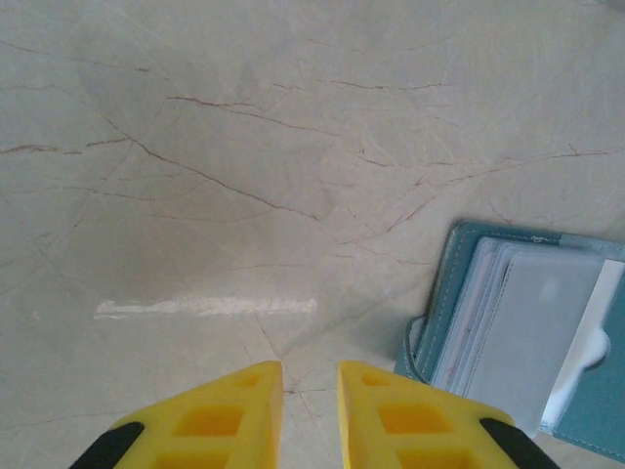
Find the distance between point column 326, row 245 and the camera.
about 12.9 cm
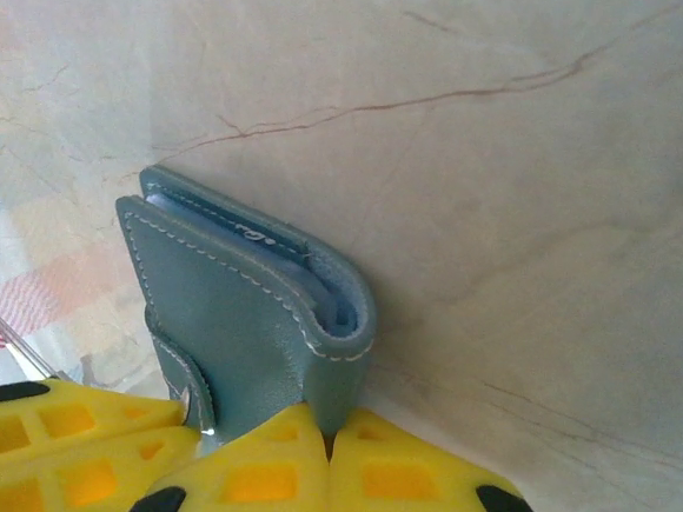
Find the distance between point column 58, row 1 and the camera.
about 11.2 cm
